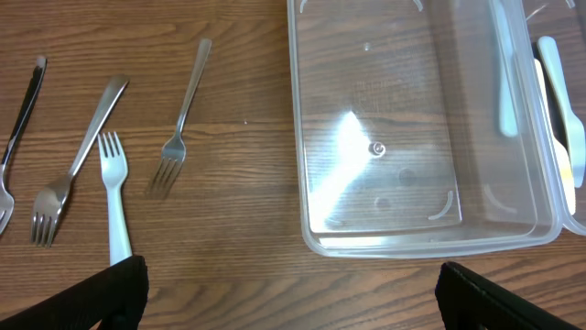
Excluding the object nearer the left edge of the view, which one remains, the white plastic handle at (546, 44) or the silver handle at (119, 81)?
the white plastic handle
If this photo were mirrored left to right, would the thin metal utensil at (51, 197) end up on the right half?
yes
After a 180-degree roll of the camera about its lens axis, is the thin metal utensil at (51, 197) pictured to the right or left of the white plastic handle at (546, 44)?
right
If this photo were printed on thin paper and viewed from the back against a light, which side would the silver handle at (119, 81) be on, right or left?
right
